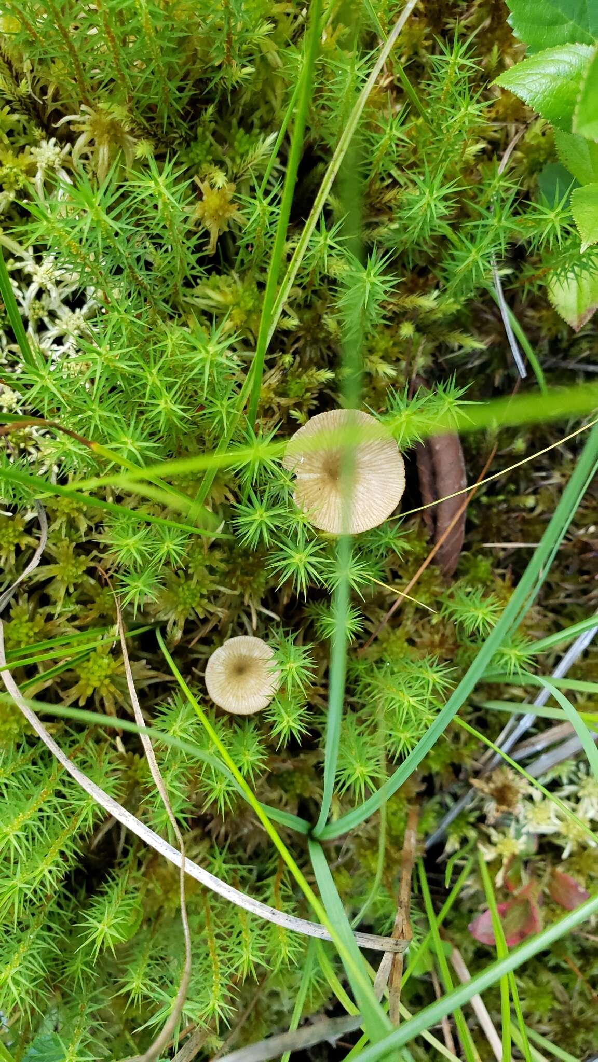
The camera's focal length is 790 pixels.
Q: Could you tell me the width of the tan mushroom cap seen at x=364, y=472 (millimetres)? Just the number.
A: 30
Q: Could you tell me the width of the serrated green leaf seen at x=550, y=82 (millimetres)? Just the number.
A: 18
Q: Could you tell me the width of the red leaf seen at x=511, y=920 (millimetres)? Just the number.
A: 11
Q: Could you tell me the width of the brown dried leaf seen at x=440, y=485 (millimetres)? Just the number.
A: 12
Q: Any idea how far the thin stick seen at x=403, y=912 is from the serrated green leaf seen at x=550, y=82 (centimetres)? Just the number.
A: 19.2
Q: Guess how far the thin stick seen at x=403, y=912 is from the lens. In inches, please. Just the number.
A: 7.7
